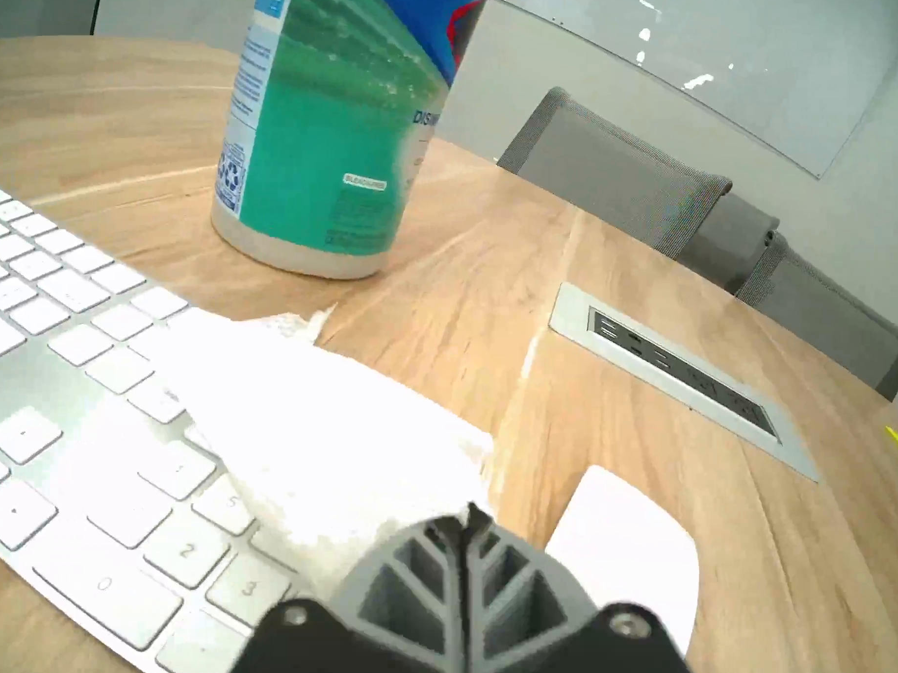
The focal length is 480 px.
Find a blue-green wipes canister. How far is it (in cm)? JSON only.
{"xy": [341, 105], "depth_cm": 20.3}
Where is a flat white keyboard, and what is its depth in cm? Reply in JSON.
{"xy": [8, 349], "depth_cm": 13.1}
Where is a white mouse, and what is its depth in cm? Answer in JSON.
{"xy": [626, 547], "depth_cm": 17.2}
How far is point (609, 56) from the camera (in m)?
2.078
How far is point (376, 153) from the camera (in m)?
0.224
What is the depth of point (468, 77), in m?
2.297
